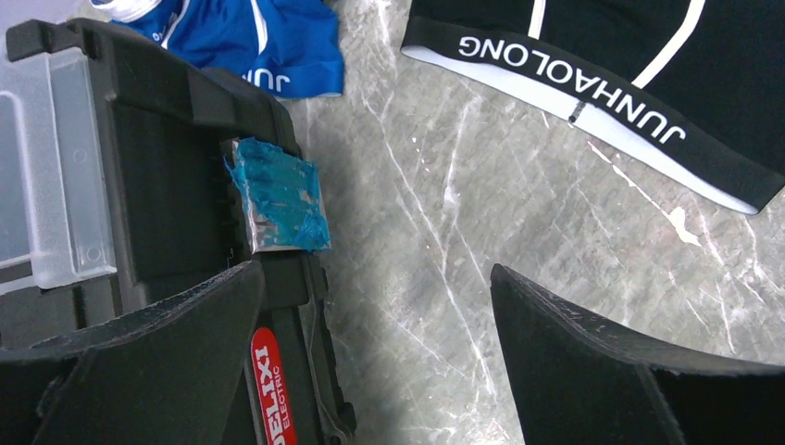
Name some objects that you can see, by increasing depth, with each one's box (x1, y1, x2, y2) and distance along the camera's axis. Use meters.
- black plastic toolbox: [0, 19, 355, 445]; 0.193 m
- black boxer briefs: [402, 0, 785, 214]; 0.309 m

